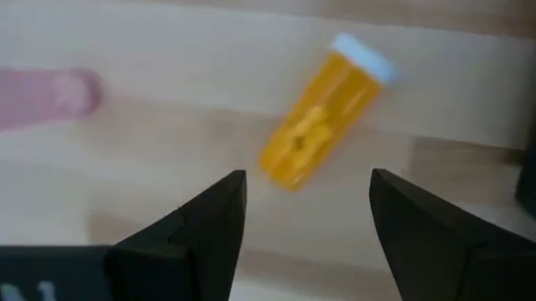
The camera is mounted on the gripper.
Operator: What's the physical length of the orange bottle?
A) 0.03 m
B) 0.30 m
C) 0.07 m
D) 0.15 m
Robot: C)
Operator: In this image, is the orange bottle narrower than 0.01 m?
A) Yes
B) No
Robot: B)
